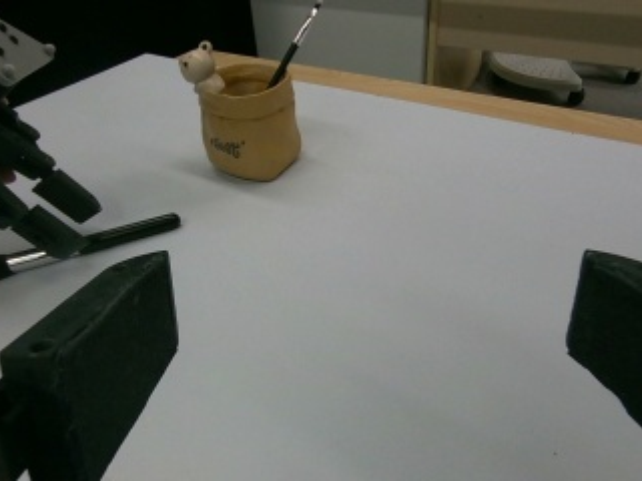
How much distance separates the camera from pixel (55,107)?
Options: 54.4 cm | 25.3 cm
54.4 cm

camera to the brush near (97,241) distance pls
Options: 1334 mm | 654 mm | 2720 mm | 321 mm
321 mm

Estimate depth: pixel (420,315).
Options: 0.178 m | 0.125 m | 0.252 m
0.252 m

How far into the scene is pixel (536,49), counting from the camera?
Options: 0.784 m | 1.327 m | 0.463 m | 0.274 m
1.327 m

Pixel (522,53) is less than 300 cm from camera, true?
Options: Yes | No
Yes

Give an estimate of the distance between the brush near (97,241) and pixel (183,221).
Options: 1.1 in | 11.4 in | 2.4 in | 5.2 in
2.4 in

